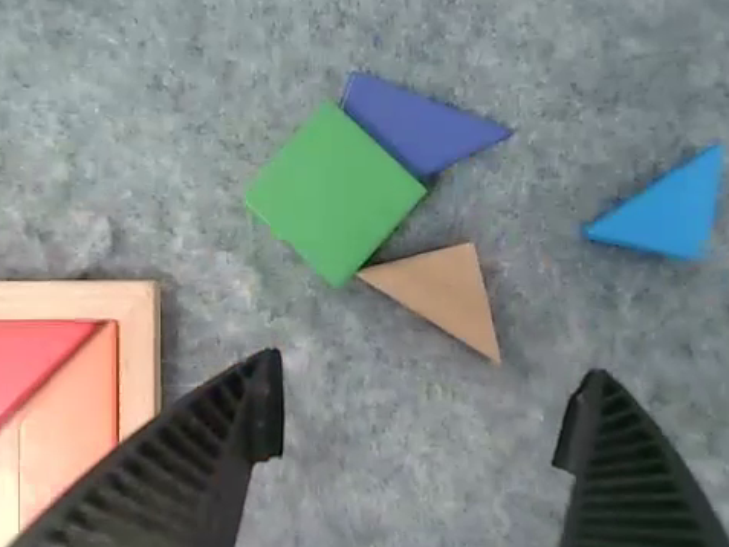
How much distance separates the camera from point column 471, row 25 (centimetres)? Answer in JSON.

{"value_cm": 20.4}

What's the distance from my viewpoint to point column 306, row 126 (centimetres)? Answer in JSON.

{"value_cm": 18.1}

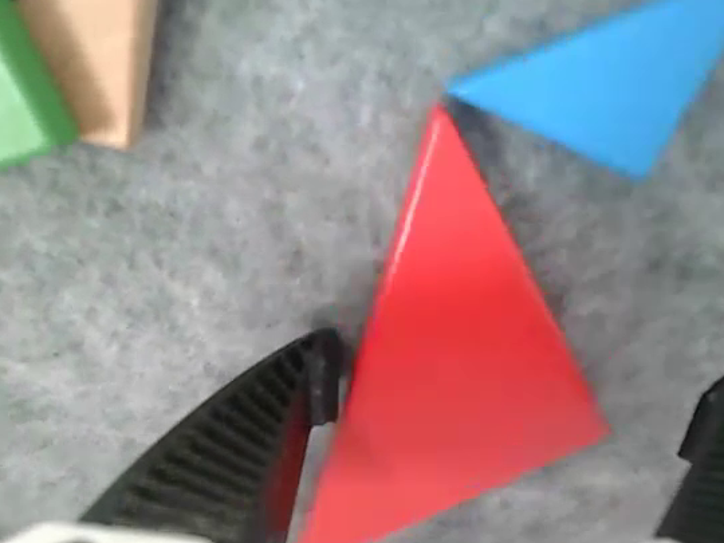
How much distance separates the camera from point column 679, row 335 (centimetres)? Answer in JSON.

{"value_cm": 11.9}

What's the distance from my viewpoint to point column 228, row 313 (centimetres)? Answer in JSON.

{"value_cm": 11.5}

